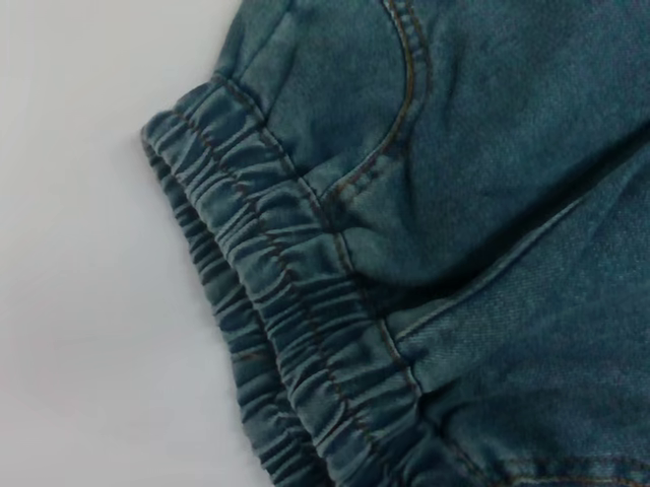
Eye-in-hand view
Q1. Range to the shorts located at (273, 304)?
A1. 21.7 centimeters.

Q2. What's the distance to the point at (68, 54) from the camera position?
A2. 25.1 centimeters.

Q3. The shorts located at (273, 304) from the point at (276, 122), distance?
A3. 6.9 centimeters.

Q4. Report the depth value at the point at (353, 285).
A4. 21.9 centimeters.

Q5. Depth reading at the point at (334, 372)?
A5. 20.5 centimeters.

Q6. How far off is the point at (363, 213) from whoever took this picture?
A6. 22.6 centimeters.

